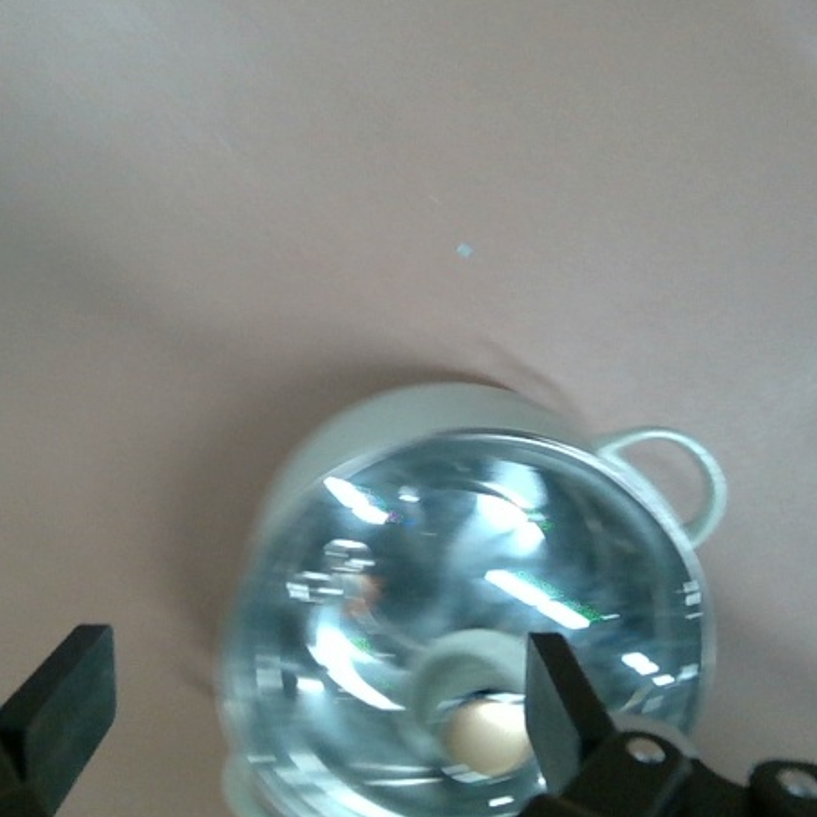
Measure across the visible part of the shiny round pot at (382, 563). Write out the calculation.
True size ≈ 22.8 cm
Opposite edges: (235, 606), (707, 606)
Size in the image = 707 - 235 = 472 px
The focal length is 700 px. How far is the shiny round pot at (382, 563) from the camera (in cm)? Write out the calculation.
Depth = focal length * true size / size in the image = 700 * 22.8 / 472 = 33.8 cm
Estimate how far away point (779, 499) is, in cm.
47.5
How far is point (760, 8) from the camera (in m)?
0.422
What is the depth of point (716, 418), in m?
0.465
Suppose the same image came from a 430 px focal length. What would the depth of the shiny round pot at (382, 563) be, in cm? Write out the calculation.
Depth = focal length * true size / size in the image = 430 * 22.8 / 472 = 20.8 cm
